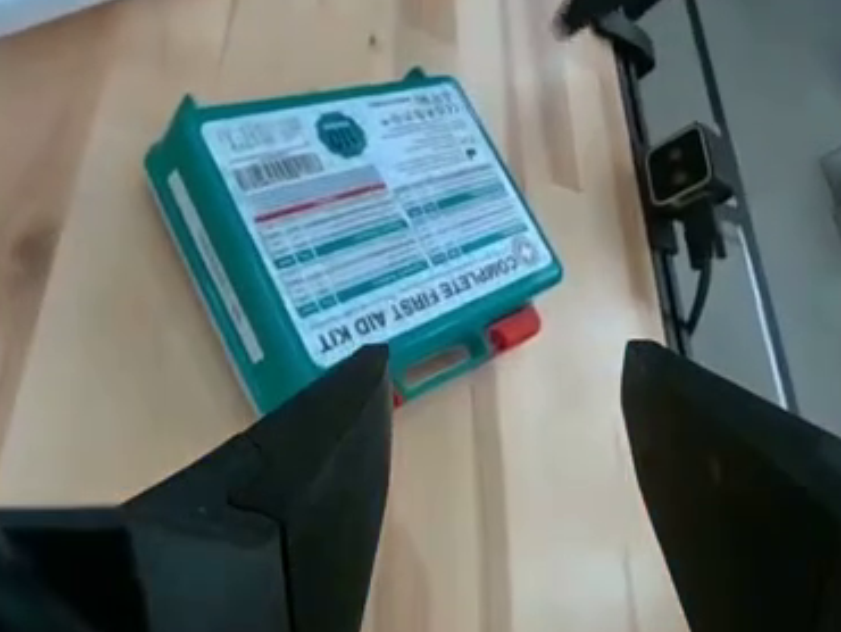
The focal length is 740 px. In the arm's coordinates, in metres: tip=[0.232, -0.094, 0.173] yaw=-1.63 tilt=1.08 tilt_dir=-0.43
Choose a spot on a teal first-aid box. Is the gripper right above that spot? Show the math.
Teal first-aid box: at (348, 219)
Where the gripper would land: (152, 581)
Error right in the image ≈ 0.028 m
Error up in the image ≈ 0.122 m
Image right, in the arm's axes = (cos(yaw), sin(yaw)) = (cos(-1.63), sin(-1.63)) = (-0.059, -0.998)
Image up, in the arm's axes = (-sin(yaw), cos(yaw)) = (0.998, -0.059)
Move = error right × image right + error up × image up = 0.028 × (-0.059, -0.998) + 0.122 × (0.998, -0.059) = (0.120, -0.035) m
Goal = tip + move = (0.232, -0.094) + (0.120, -0.035) = (0.352, -0.129) m
Length of the move = √(0.120² + (-0.035)²) = 0.125 m
Lined up (within 0.02 m)? 0.125 ≥ 0.02, so no
